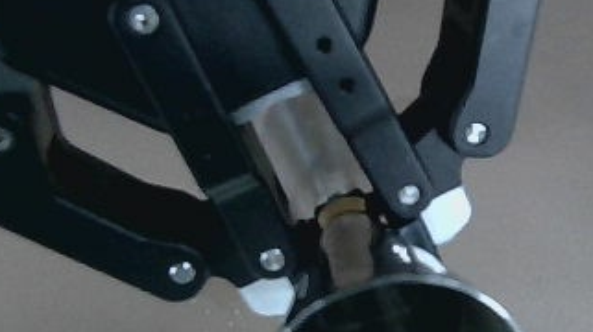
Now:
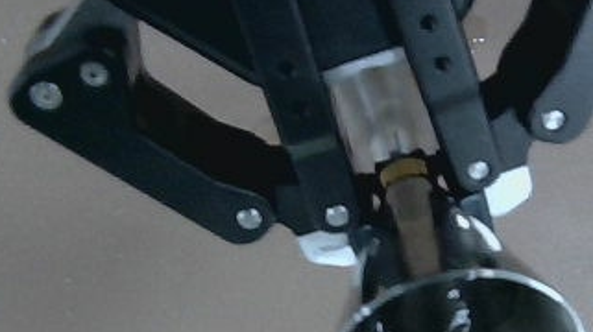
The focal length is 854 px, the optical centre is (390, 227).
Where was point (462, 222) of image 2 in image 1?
moved
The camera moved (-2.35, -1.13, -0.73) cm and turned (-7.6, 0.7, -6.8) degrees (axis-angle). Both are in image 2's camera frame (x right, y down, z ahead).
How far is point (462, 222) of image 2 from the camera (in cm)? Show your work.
Same point in image 1: it moved, so can't triangulate
Estimated depth ~ 16.9 cm
